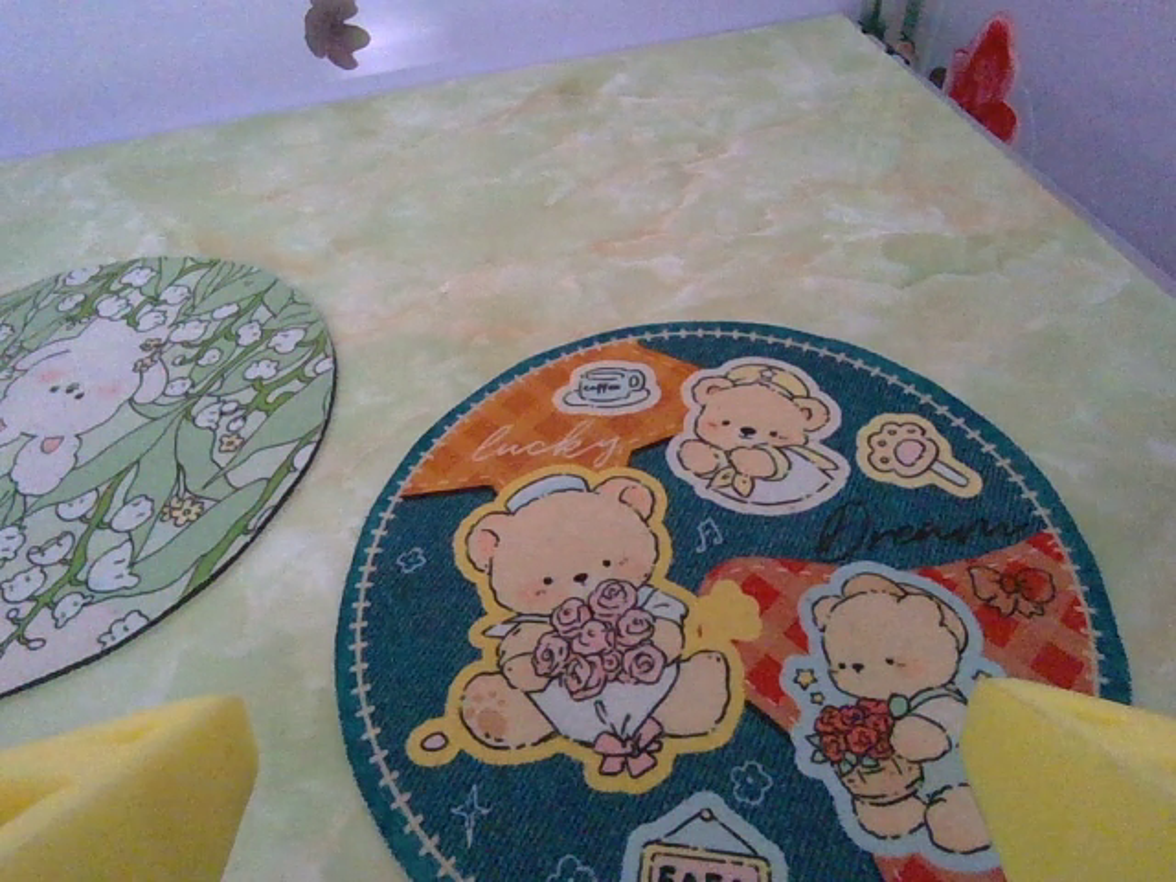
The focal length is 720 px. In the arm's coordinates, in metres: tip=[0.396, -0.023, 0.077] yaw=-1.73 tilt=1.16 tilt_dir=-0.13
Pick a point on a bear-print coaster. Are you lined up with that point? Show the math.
Bear-print coaster: at (684, 596)
Spot straight below the gripper: (631, 840)
Gap right in the image ≈ 0.015 m
Gap up in the image ≈ 0.052 m
Image right, in the arm's axes = (cos(yaw), sin(yaw)) = (cos(-1.73), sin(-1.73)) = (-0.159, -0.987)
Image up, in the arm's axes = (-sin(yaw), cos(yaw)) = (0.987, -0.159)
Move = gap right · image right + gap up · image up = 0.015 · (-0.159, -0.987) + 0.052 · (0.987, -0.159) = (0.049, -0.023) m
Target = tip + move = (0.396, -0.023) + (0.049, -0.023) = (0.445, -0.046) m
Length of the move = √(0.049² + (-0.023)²) = 0.054 m
Lined up (within 0.02 m)? 0.054 ≥ 0.02, so no
